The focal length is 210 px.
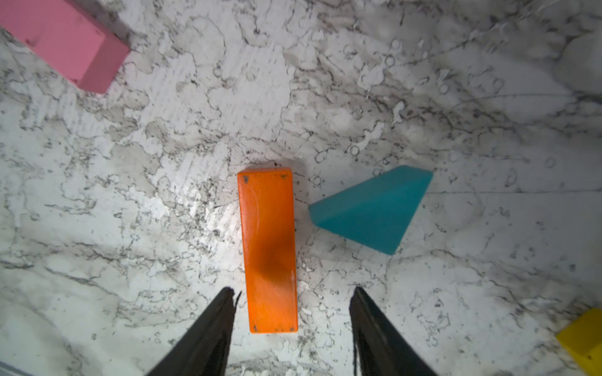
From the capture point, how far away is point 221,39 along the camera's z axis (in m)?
0.113

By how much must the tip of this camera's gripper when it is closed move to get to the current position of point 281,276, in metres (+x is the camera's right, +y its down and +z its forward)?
(-0.008, -0.004, 0.021)

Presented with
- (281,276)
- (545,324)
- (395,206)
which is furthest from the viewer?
(545,324)

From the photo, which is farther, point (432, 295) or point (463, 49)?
point (432, 295)

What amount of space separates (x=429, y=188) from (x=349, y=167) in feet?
0.159

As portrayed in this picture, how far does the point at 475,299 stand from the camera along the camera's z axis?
0.134m

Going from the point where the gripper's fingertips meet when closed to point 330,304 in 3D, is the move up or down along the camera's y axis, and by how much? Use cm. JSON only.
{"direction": "down", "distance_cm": 2.1}

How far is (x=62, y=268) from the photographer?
5.28 inches

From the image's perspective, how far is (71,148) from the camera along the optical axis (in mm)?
123

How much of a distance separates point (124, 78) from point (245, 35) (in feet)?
0.233

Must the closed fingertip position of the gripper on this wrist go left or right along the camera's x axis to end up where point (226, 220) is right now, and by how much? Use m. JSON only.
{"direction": "left", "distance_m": 0.042}

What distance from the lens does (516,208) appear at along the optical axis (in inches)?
4.92

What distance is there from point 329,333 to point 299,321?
0.021m

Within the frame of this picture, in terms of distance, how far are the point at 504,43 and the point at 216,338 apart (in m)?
0.188

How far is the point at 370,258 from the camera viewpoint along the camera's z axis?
0.429 ft

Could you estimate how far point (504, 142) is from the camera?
0.391 ft

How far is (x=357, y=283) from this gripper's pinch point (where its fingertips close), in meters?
0.055

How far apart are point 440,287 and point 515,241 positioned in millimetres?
51

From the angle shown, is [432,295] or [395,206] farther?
[432,295]

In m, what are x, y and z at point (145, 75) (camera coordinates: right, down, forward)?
(-0.083, -0.056, 0.116)

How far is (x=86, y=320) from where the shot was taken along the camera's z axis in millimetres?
139

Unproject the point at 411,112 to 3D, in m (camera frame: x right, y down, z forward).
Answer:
(0.065, -0.037, 0.117)

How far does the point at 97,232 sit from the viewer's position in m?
0.130

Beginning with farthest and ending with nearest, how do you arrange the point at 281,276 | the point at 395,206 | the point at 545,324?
the point at 545,324 > the point at 281,276 > the point at 395,206

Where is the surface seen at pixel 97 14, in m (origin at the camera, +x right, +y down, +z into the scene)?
(-0.105, -0.085, 0.112)

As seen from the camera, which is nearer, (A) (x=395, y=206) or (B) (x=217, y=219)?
(A) (x=395, y=206)
